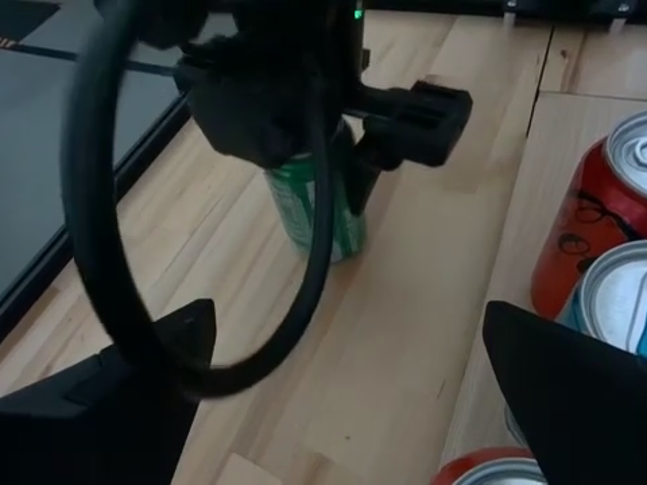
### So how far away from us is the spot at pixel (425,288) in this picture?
34.0 centimetres.

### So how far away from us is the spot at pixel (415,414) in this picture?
29.1 centimetres.

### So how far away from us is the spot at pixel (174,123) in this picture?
51.1 centimetres.

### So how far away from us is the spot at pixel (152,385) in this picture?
7.3 centimetres.

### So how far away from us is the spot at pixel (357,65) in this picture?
23.4 centimetres.

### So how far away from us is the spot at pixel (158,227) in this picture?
43.2 centimetres.

